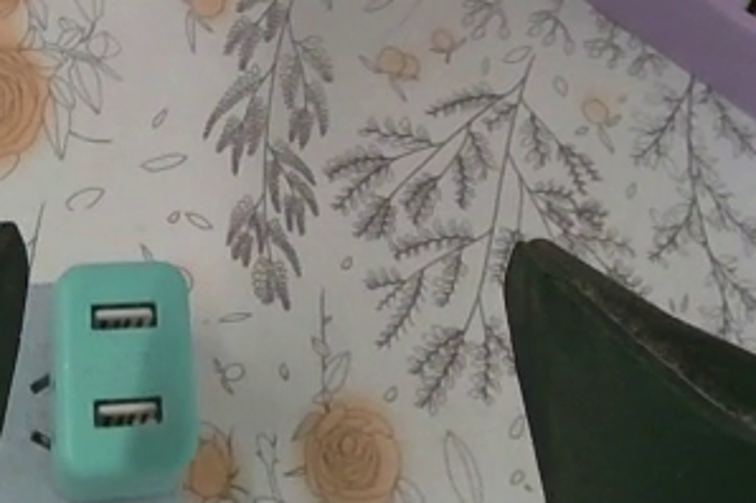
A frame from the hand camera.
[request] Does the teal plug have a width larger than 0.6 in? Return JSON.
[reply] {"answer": true}
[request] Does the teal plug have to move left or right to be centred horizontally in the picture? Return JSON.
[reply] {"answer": "right"}
